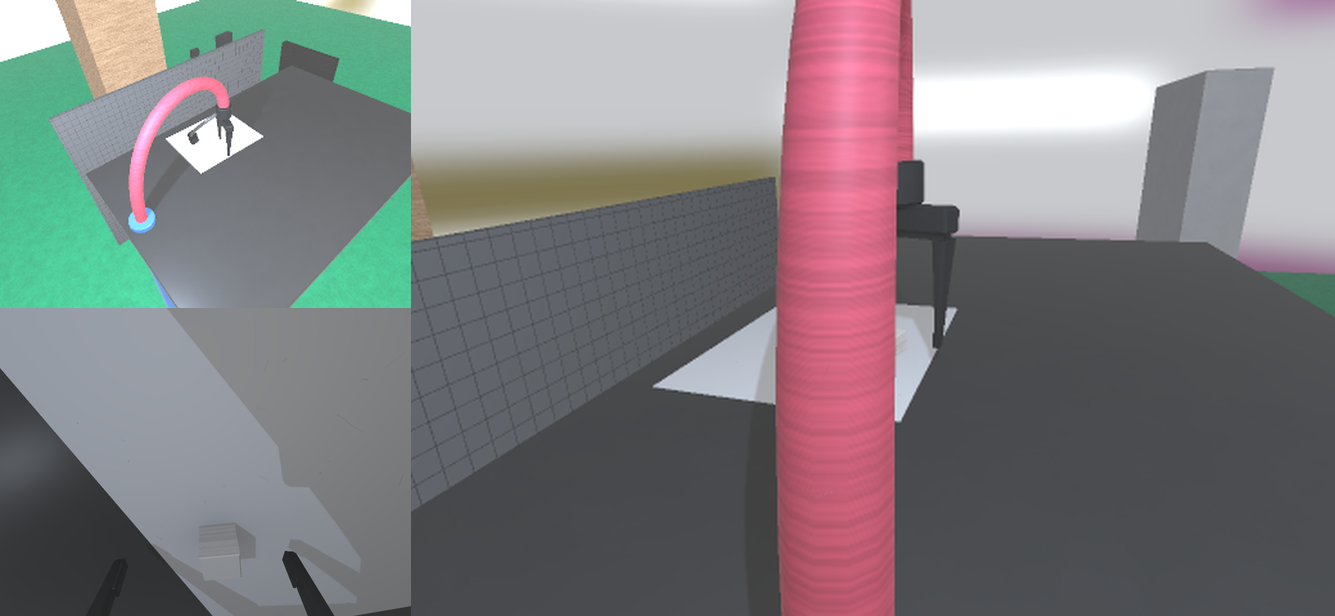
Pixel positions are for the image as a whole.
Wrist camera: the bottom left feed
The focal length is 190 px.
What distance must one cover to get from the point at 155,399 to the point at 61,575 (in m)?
0.18

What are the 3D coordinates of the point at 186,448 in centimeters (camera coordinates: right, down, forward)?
(-1.1, -0.8, 10.6)

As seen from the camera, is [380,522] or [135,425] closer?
[135,425]

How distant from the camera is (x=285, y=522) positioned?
0.14m

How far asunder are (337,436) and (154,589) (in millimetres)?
197

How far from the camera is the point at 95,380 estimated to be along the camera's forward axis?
8.8cm

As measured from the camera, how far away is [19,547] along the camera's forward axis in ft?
0.49

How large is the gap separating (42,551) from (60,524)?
0.132 feet

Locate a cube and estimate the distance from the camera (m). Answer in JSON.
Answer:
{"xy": [219, 552], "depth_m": 0.117}

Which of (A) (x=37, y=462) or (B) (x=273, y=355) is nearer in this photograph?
(B) (x=273, y=355)

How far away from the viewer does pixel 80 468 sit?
0.11 metres

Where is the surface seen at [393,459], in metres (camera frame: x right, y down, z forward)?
(0.109, -0.001, 0.111)

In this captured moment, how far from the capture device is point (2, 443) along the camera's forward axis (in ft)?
0.34

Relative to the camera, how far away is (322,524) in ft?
0.45

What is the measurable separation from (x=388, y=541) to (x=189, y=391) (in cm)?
18.6

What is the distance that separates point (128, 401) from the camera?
0.09m

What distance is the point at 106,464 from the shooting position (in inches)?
4.35

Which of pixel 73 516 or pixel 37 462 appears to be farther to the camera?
pixel 73 516
